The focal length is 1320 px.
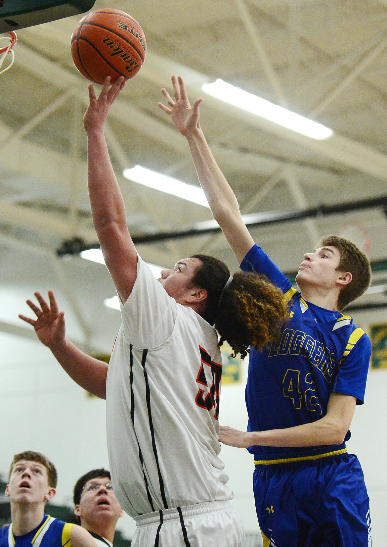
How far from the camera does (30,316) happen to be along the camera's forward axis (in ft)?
108

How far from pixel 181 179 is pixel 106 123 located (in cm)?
368

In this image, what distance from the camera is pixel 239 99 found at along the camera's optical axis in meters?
15.3

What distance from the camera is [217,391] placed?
6015 mm

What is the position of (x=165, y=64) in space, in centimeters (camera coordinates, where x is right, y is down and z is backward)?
(-37, -274, -1728)

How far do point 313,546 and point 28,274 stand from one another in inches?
1147

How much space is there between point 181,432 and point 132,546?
52cm

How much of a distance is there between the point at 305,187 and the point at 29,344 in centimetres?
1081

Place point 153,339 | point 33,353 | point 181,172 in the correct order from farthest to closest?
point 33,353 → point 181,172 → point 153,339

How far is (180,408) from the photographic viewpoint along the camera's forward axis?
540 cm

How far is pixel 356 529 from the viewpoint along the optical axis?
20.5ft

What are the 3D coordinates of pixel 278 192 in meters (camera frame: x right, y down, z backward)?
(1.97, -1.88, -30.56)

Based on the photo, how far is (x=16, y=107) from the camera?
81.8ft

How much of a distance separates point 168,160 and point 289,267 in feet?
15.7

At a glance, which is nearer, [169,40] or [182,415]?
[182,415]

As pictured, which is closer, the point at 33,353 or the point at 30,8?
the point at 30,8

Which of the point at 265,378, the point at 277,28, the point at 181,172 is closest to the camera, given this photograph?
the point at 265,378

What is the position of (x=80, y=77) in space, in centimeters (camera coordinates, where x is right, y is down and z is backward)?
(-196, -341, -2291)

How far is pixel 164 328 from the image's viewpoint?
5416 millimetres

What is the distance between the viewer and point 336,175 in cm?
2876

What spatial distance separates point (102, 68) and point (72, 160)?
654 inches

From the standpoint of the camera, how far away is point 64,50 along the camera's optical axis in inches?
856

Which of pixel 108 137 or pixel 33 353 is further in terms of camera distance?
pixel 33 353
